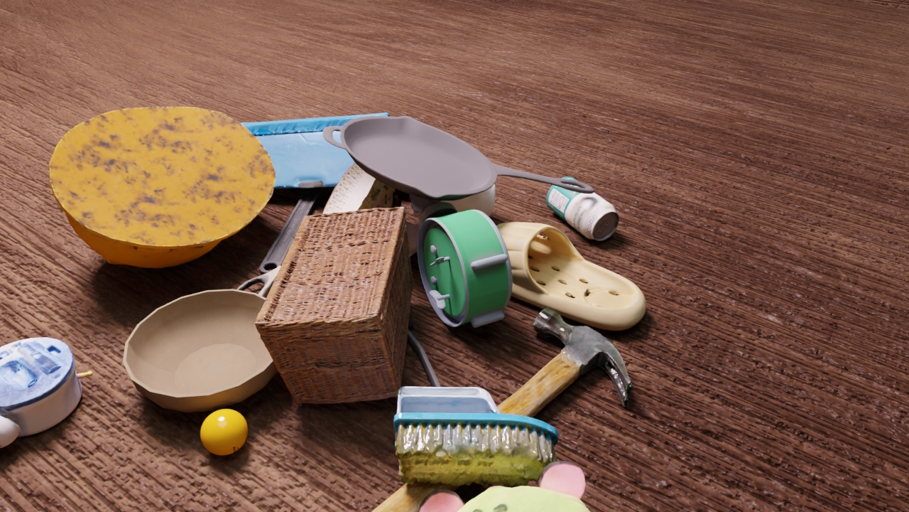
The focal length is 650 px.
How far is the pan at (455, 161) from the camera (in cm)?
80.7
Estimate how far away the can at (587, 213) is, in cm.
89.6
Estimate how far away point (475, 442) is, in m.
0.517
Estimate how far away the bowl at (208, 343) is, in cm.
64.8
